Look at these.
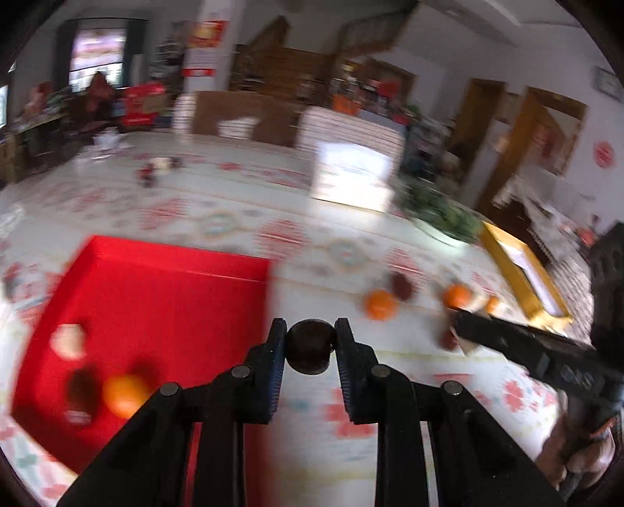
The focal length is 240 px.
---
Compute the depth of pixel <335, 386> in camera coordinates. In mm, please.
185 mm
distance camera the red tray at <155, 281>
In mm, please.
209 mm
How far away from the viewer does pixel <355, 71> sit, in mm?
2149 mm
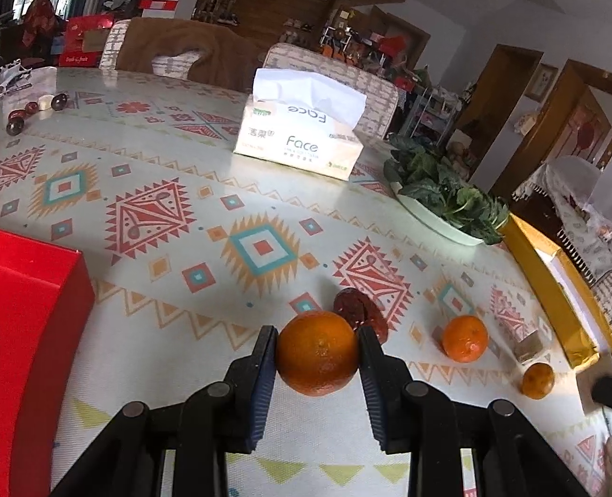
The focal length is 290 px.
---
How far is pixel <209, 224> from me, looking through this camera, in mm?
206 mm
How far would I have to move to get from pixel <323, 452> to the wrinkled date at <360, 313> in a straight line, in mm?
80 mm
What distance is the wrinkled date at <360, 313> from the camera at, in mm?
162 mm
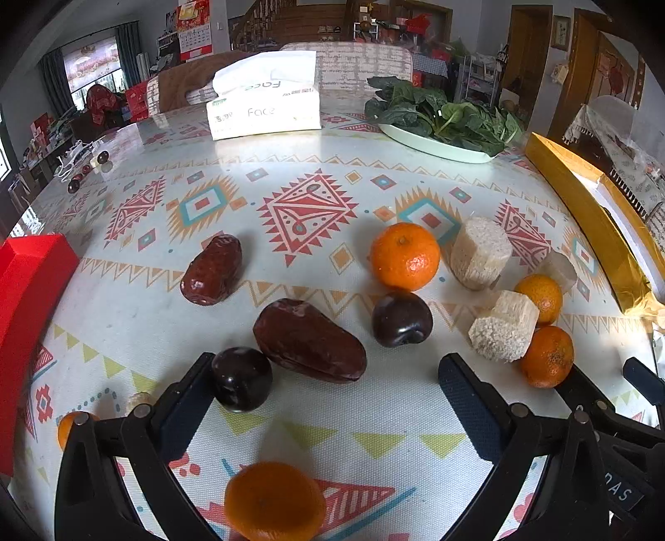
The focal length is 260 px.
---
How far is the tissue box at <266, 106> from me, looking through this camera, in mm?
234 mm
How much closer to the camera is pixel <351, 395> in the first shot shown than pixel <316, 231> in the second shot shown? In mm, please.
174 mm
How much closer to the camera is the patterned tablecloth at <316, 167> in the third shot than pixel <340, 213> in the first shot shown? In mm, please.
187 mm
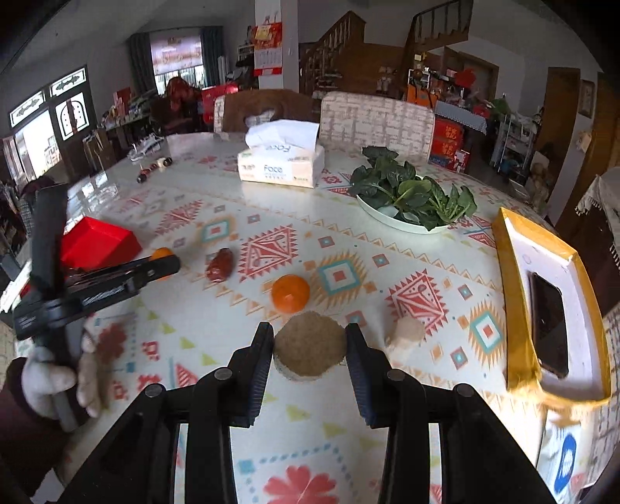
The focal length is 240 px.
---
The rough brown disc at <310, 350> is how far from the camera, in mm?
98 mm
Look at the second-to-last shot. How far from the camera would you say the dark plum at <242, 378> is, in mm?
86 mm
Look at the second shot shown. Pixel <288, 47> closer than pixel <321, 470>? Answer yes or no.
no
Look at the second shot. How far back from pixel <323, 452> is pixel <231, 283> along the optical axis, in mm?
59 mm
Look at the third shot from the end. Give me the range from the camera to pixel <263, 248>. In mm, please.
207 mm
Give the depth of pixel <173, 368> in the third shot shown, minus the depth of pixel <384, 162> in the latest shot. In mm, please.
-221 mm
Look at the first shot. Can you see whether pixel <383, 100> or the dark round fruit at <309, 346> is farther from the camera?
pixel <383, 100>
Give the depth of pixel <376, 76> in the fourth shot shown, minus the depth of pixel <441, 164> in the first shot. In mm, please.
-657 mm
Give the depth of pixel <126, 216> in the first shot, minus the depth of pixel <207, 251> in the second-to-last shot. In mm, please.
151 mm
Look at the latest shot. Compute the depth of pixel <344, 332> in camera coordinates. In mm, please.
108 mm
